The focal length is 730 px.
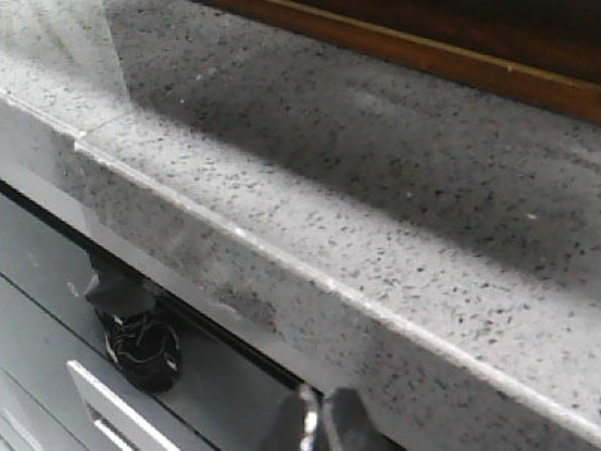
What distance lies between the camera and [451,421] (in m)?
0.196

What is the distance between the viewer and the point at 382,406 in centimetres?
21.8

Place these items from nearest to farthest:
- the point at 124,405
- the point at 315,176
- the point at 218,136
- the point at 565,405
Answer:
the point at 565,405, the point at 315,176, the point at 218,136, the point at 124,405

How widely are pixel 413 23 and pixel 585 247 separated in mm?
129

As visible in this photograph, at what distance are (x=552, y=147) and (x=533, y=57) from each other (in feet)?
0.116

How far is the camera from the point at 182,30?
0.369 meters

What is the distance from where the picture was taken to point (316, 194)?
9.64 inches

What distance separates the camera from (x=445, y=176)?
245mm

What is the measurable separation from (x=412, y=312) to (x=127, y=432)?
1.283 ft

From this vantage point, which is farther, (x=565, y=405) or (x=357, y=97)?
(x=357, y=97)

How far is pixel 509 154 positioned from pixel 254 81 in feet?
0.393

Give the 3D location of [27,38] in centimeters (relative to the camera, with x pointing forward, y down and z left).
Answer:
(38.2, -9.5, 13.9)

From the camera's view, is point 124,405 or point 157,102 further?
point 124,405

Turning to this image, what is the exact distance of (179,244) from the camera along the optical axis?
267 millimetres

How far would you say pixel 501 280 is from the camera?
0.202 m

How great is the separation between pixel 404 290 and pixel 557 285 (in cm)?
4.1

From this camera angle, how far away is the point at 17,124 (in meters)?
0.333

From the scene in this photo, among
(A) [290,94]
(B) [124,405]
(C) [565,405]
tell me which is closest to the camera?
(C) [565,405]

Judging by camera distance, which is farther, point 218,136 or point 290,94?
point 290,94

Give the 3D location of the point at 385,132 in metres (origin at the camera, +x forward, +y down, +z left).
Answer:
(0.272, -0.035, -0.032)

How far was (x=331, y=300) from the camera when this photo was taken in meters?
0.212

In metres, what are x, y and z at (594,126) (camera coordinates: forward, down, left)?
(0.258, -0.035, -0.104)
